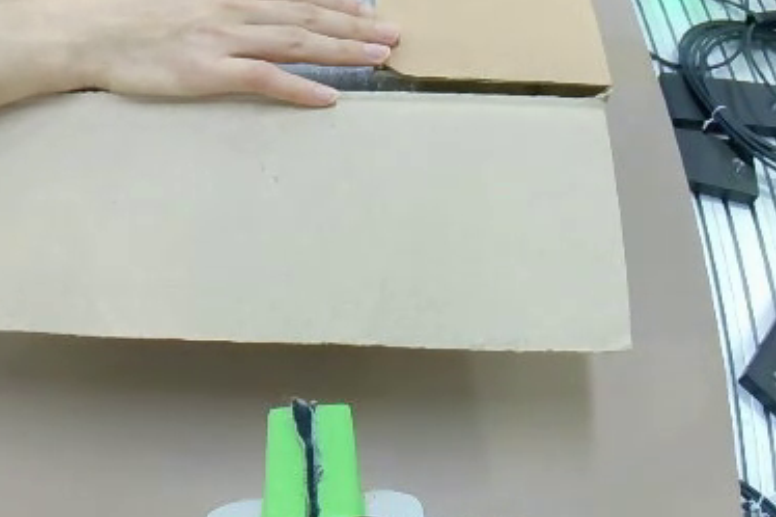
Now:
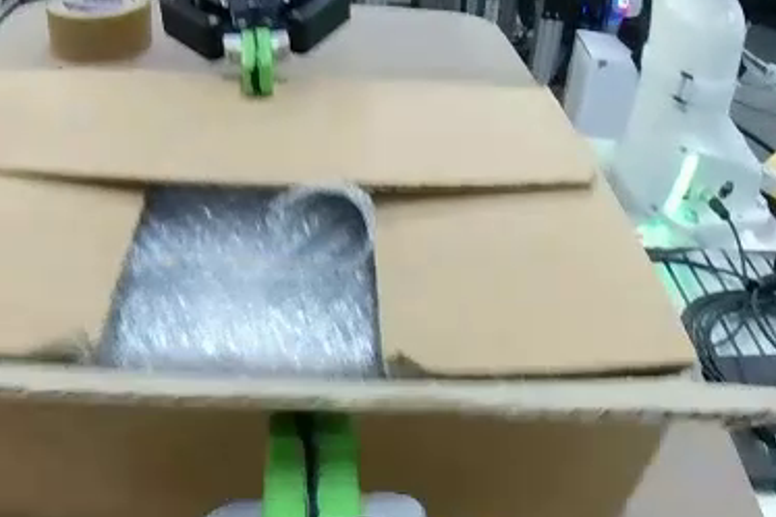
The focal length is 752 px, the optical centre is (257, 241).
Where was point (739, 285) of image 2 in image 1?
[743, 17]
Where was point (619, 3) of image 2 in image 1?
out of view
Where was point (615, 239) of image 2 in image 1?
out of view
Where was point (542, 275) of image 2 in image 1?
[499, 7]
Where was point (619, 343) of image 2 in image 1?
[550, 63]
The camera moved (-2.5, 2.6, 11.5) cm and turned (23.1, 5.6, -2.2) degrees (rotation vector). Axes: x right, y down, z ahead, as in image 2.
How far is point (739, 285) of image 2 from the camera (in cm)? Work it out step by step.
Same point in image 1: (743, 17)
Lens distortion: too large to triangulate
Depth ≈ 68.3 cm
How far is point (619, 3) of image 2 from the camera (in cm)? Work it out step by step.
Same point in image 1: out of view, so can't triangulate
Depth ≈ 216.3 cm
